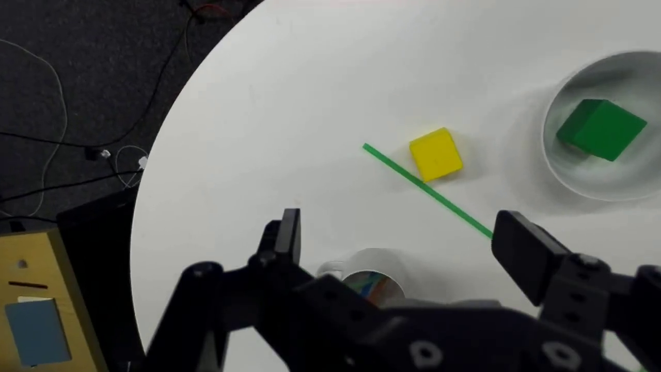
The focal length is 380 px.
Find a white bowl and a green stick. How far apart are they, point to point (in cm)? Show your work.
White bowl: pixel (618, 79), depth: about 42.4 cm
Green stick: pixel (465, 216), depth: about 50.8 cm
Gap across the image: about 21.4 cm
Depth gap = 50.8 - 42.4 = 8.4 cm
Total distance = sqrt(gap across the image^2 + depth gap^2) = sqrt(21.4^2 + 8.4^2) = 23.0 cm
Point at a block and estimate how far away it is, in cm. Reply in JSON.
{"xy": [600, 129], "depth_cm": 40.0}
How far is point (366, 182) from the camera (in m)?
0.524
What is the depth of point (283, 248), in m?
0.125
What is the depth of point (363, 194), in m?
0.529
